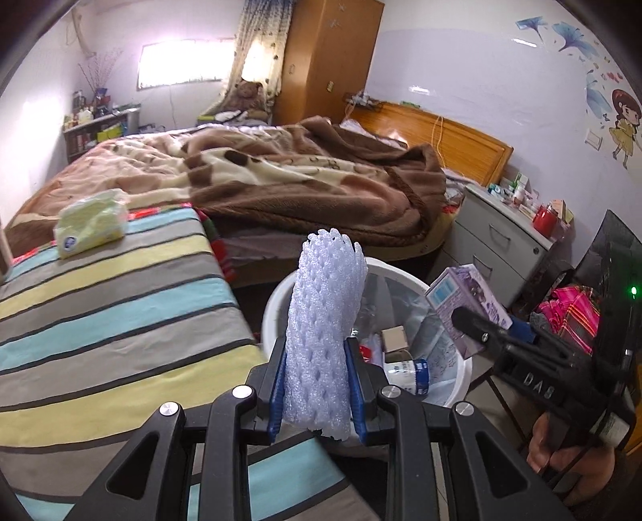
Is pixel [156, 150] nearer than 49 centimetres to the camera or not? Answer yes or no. No.
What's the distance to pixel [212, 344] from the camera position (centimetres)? Approximately 21.0 centimetres.
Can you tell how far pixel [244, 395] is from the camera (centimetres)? Approximately 7.2 centimetres.
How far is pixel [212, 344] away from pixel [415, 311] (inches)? Approximately 10.4 inches.
